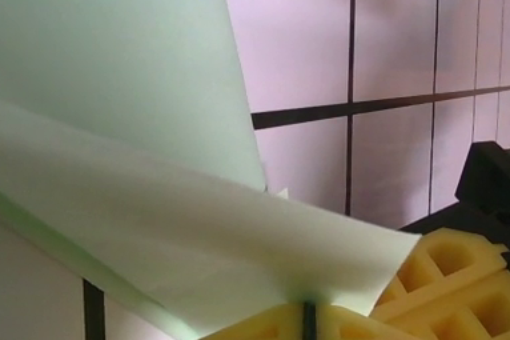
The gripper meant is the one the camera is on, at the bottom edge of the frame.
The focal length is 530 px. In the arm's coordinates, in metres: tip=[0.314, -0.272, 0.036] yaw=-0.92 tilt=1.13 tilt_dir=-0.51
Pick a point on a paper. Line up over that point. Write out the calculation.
Paper: at (79, 15)
Spot straight below the gripper: (192, 302)
Gap right in the image ≈ -0.025 m
Gap up in the image ≈ 0.054 m
Image right, in the arm's axes = (cos(yaw), sin(yaw)) = (cos(-0.92), sin(-0.92)) = (0.606, -0.796)
Image up, in the arm's axes = (-sin(yaw), cos(yaw)) = (0.796, 0.606)
Move = gap right · image right + gap up · image up = -0.025 · (0.606, -0.796) + 0.054 · (0.796, 0.606) = (0.028, 0.053) m
Goal = tip + move = (0.314, -0.272) + (0.028, 0.053) = (0.342, -0.219) m
Length of the move = √(0.028² + 0.053²) = 0.060 m
Lined up before the move (within 0.02 m)? 0.060 ≥ 0.02, so no
